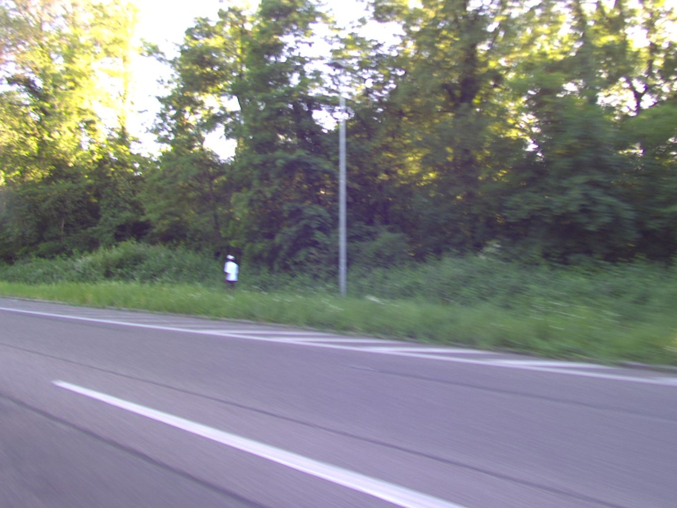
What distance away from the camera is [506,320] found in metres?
9.53

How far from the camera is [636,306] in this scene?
12.0m

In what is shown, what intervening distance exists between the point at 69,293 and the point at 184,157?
9.58m

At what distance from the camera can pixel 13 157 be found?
3613 cm

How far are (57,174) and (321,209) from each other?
2910 cm

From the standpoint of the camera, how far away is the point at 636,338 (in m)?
8.23

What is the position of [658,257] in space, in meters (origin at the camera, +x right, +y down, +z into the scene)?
(9.72, 0.12, 15.16)

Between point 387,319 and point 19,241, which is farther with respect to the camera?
point 19,241

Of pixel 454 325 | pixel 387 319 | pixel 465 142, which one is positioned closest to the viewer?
pixel 454 325

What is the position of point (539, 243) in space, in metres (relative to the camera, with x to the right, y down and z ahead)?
(6.56, -0.33, 16.15)

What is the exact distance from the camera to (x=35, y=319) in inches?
476

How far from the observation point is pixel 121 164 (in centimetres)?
3586

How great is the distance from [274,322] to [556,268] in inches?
350

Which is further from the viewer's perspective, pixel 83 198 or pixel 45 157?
pixel 83 198

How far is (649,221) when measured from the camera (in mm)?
15247

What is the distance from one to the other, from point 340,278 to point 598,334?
38.8 feet

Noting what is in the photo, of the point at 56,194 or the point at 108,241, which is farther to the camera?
the point at 56,194

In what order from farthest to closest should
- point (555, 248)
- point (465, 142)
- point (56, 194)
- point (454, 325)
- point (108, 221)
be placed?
1. point (56, 194)
2. point (108, 221)
3. point (465, 142)
4. point (555, 248)
5. point (454, 325)

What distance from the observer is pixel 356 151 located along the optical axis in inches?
875

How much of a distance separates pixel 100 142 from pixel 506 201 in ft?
93.8

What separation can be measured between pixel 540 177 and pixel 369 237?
7276 millimetres

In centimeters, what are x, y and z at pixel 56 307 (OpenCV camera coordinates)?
(-952, 176, 1631)

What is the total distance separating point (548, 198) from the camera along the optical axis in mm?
15478
